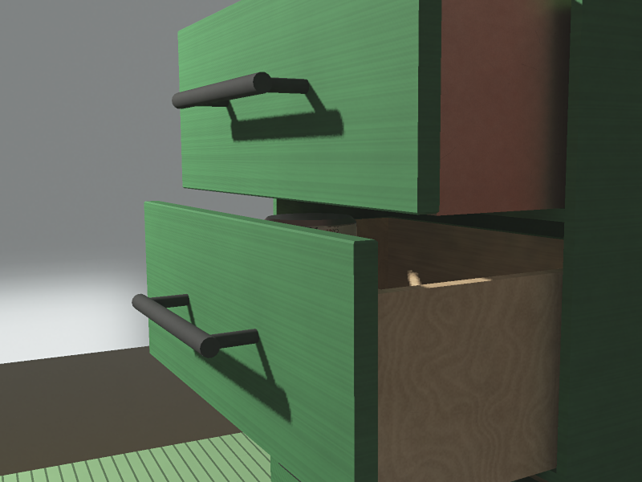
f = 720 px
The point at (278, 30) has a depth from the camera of 16.4 inches.
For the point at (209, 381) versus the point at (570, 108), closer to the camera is the point at (570, 108).
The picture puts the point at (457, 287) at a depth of 12.9 inches.
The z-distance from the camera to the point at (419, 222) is 25.0 inches.
